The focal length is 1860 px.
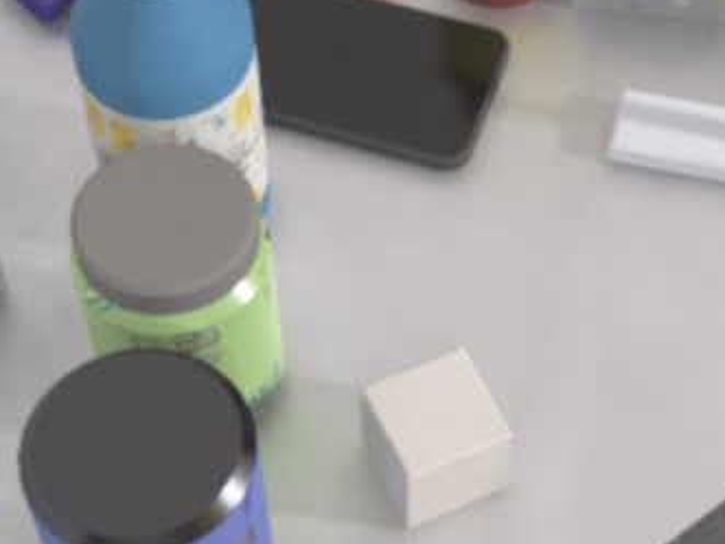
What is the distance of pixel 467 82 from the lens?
737 millimetres

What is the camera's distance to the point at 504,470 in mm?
635

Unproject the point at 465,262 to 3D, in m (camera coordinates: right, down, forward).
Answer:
(0.039, -0.004, 0.700)

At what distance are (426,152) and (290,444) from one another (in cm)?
13.1

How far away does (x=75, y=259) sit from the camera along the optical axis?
1.988ft

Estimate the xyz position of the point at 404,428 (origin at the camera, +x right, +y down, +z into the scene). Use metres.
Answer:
(0.014, 0.052, 0.618)

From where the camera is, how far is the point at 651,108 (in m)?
0.723

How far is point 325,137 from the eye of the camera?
0.729 m

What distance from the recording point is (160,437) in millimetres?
523

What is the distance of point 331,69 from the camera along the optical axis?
74.1 cm

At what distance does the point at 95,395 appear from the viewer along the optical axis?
53.1 centimetres

